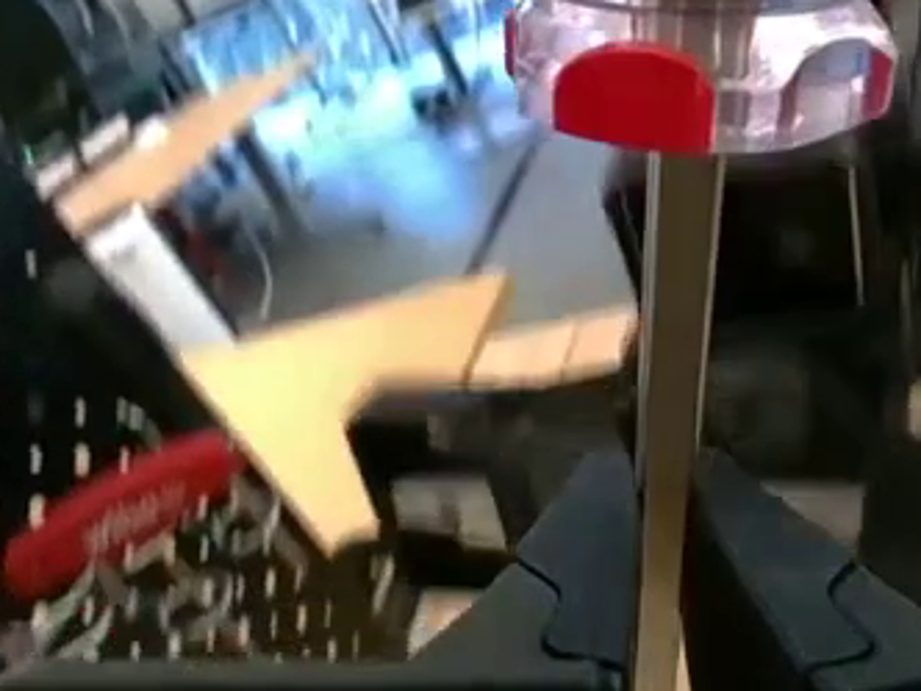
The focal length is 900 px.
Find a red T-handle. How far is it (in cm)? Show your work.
Location: (131, 500)
Edge pixels: (98, 475), (135, 543)
Size in the image = √((135 − 98)² + (543 − 475)²) = 77 px
Actual size ≈ 2.5 cm
Depth = focal length × actual size / size in the image = 900 × 2.5 / 77 = 29.2 cm
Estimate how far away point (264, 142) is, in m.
4.288
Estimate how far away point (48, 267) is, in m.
0.329
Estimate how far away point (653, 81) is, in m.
0.077
